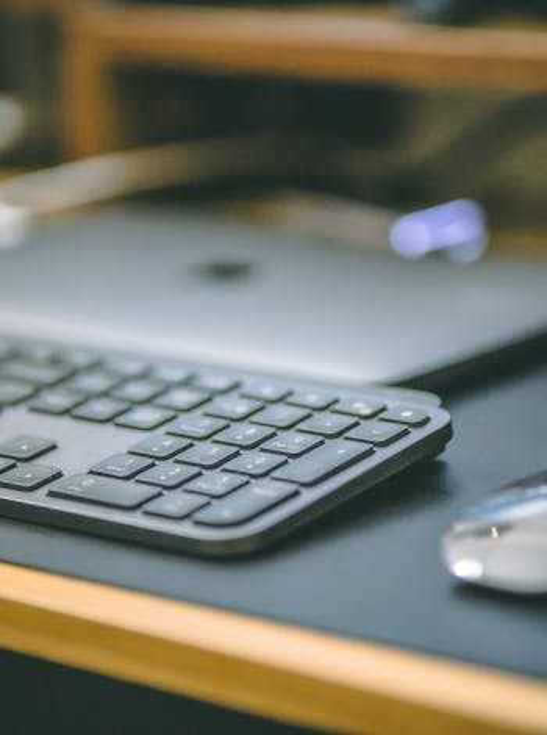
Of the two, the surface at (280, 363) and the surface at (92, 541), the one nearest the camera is the surface at (92, 541).
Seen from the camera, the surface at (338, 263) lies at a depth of 34 inches.
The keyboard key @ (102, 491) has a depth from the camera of 24 inches.
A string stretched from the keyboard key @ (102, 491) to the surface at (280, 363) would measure 5 inches.
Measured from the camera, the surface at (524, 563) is 22 inches away.
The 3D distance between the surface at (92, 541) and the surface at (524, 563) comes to 5 inches.
